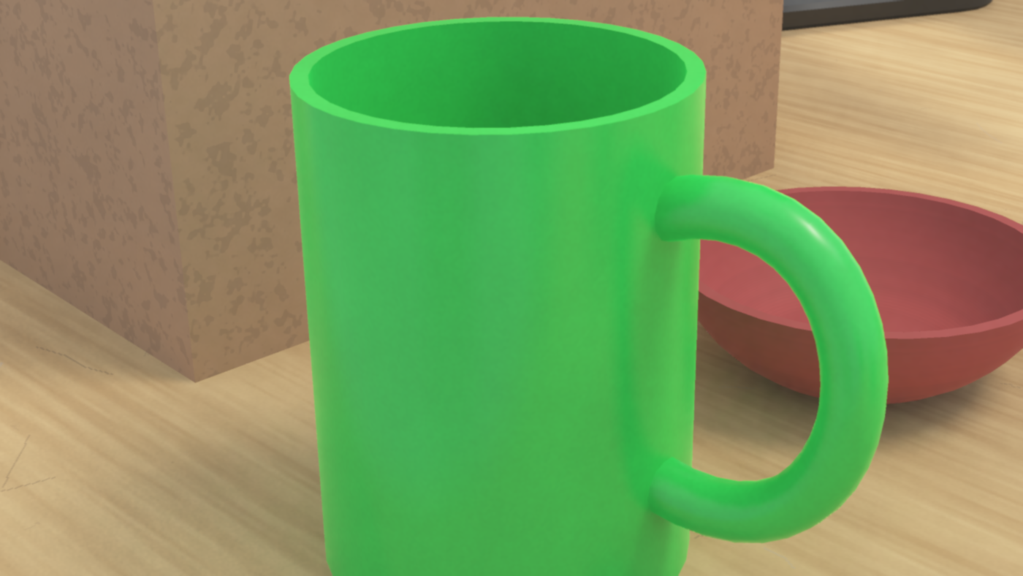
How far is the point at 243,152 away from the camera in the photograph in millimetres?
335

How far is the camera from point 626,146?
228 millimetres

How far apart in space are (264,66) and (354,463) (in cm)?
11.2

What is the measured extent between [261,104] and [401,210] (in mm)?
116

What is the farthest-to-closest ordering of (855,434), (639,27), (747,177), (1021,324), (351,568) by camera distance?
(747,177) → (639,27) → (1021,324) → (351,568) → (855,434)

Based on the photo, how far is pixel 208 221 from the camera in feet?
1.10

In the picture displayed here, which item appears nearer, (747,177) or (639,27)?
(639,27)

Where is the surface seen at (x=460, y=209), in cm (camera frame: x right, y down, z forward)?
(-0.7, -1.1, 22.6)

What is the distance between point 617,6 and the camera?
400 mm

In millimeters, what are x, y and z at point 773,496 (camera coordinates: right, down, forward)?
(41, 32, 242)

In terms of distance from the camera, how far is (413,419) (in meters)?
0.24

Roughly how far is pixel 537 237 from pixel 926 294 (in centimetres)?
16.4

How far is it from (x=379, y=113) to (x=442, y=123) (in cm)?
1.3

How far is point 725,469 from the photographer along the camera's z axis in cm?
30.7

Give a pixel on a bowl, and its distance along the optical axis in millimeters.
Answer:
[907, 279], 366 millimeters

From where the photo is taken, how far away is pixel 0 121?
38.4 centimetres

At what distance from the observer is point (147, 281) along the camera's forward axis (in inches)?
13.68

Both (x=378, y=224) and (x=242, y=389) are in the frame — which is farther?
(x=242, y=389)
